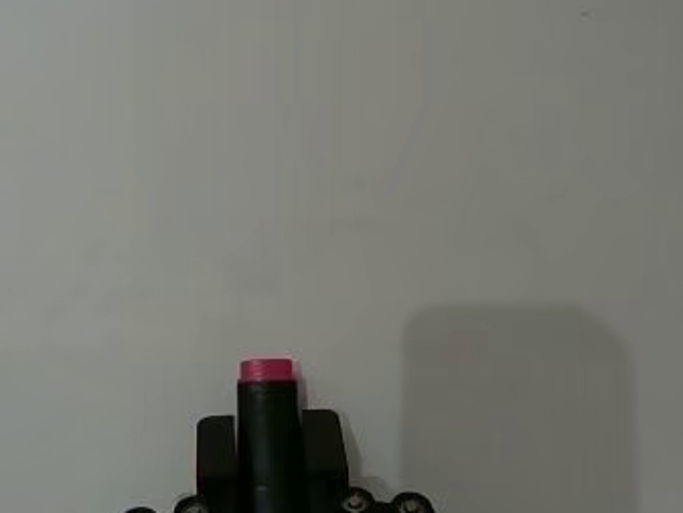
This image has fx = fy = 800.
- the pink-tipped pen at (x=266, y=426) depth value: 16.5 centimeters
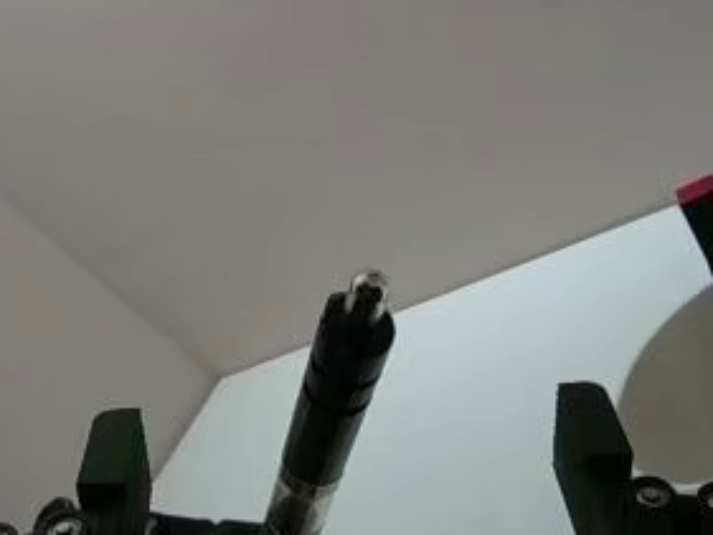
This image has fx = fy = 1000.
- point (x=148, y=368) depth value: 93.5 centimeters
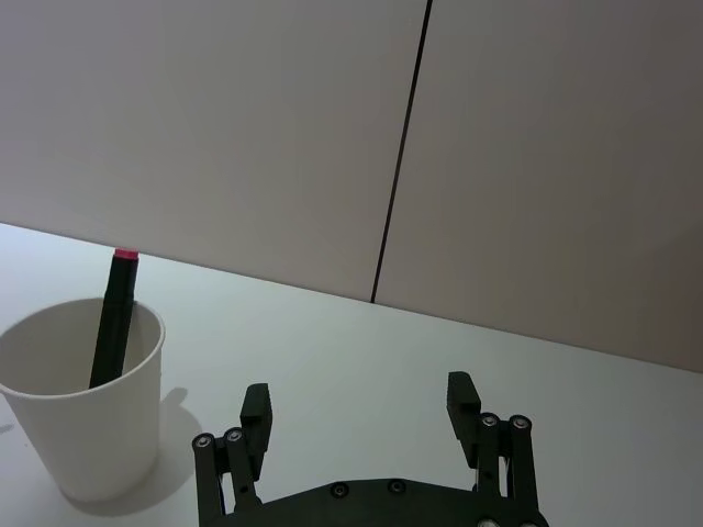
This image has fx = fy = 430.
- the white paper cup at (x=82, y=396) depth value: 25.4 centimeters
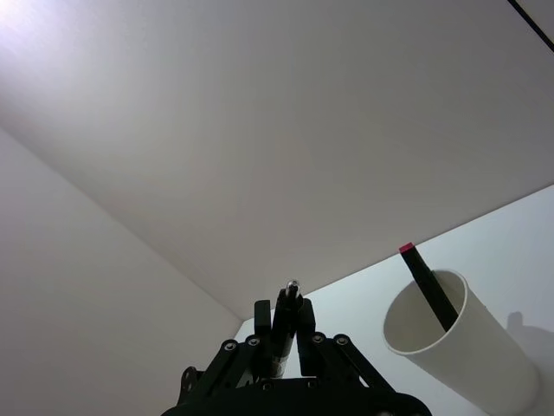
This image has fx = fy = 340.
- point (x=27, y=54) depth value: 64.9 centimeters
